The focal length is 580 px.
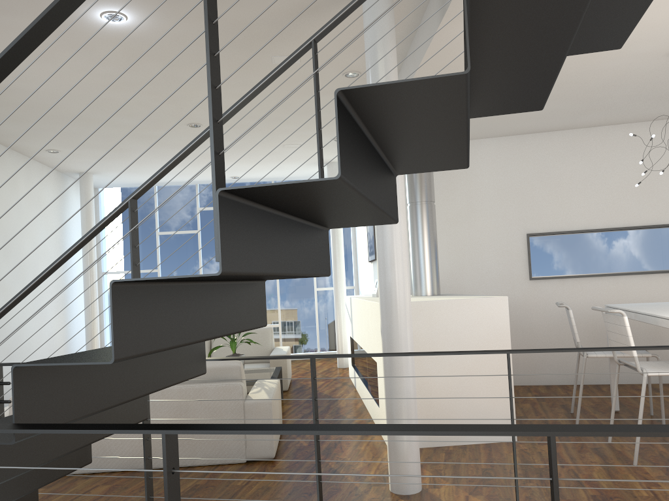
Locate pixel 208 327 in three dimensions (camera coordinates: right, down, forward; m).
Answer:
(-0.35, 0.17, 1.61)

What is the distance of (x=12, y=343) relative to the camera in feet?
17.3

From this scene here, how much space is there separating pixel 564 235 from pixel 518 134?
0.98 meters

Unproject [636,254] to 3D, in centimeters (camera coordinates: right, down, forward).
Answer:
(258, -10, 495)

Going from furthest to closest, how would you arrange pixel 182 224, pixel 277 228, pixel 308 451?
pixel 182 224, pixel 308 451, pixel 277 228

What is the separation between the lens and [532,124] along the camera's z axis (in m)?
4.78

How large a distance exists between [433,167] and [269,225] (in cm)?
70

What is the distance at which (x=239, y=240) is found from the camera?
1225 mm

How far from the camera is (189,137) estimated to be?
5.39 m

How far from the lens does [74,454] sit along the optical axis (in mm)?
2124

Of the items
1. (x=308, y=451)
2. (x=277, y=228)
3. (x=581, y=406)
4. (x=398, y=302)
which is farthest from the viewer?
(x=581, y=406)

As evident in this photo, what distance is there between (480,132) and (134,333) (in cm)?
424

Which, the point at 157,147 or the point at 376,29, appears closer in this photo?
the point at 376,29

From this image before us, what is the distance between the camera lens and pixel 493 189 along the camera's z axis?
5146 mm

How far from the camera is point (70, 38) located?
126 inches

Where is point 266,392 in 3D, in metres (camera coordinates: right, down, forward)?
(-0.41, 0.75, 3.44)

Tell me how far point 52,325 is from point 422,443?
4497 mm

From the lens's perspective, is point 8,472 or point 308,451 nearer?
point 8,472

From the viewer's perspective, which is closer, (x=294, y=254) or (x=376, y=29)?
(x=294, y=254)

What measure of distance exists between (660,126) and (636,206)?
0.70m

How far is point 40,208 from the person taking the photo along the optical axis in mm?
6004

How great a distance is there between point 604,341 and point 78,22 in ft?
14.8

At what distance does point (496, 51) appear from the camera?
1363 millimetres
